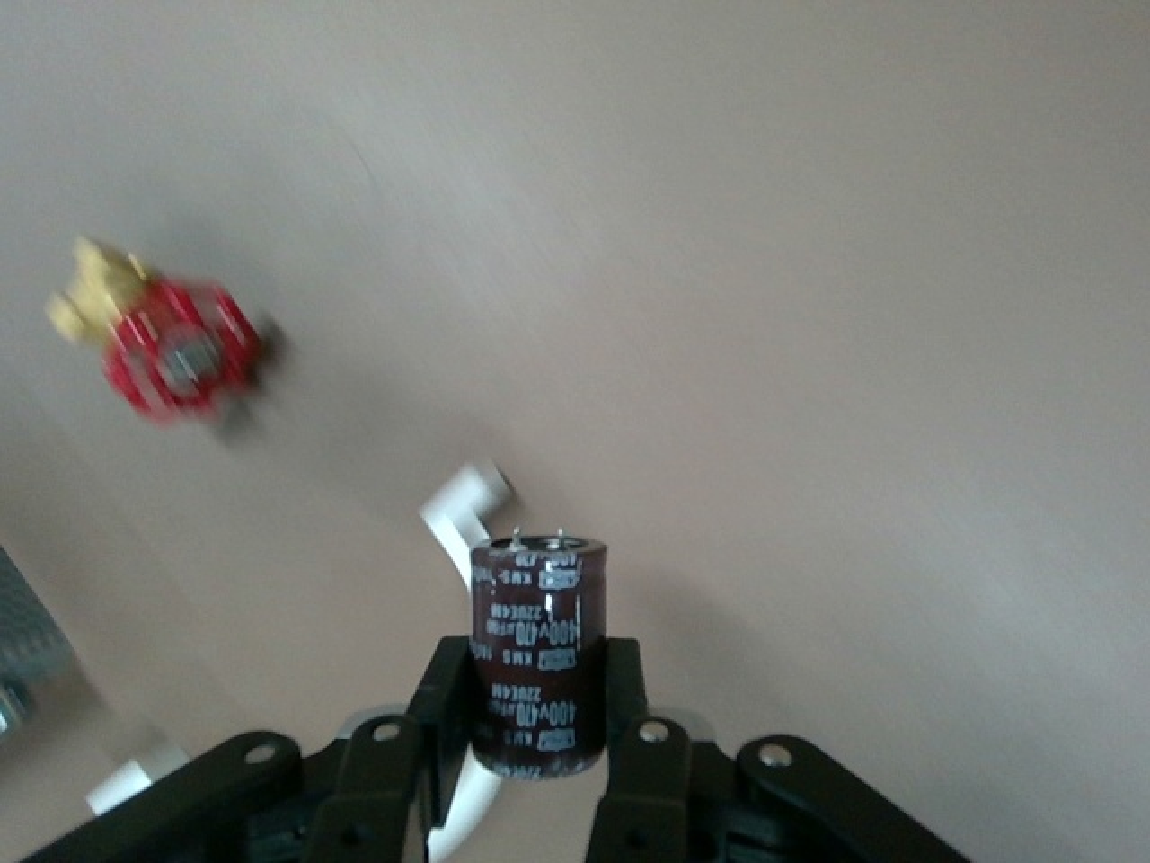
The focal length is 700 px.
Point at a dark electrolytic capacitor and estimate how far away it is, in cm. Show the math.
Position in the image: (538, 653)
Edge pixels: (473, 654), (604, 654)
Apparent size = 604 - 473 = 131 px
Real size ≈ 2.8 cm
Depth = focal length * real size / apparent size = 700 * 2.8 / 131 = 15.0 cm
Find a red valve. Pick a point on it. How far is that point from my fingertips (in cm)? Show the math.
Where the fingertips would meet: pixel (537, 702), depth ≈ 16.4 cm
Red valve: pixel (173, 353), depth ≈ 23.2 cm
Forward = object depth - fingertip depth = 23.2 - 16.4 = 6.8 cm
Right of the fingertips ≈ -12.6 cm
Down from the fingertips ≈ -9.1 cm
Total distance = sqrt(forward^2 + right^2 + down^2) = sqrt(6.8^2 + (-12.6)^2 + (-9.1)^2) = 17.0 cm
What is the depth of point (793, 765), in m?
0.107
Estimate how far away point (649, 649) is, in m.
0.255
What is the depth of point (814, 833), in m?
0.094
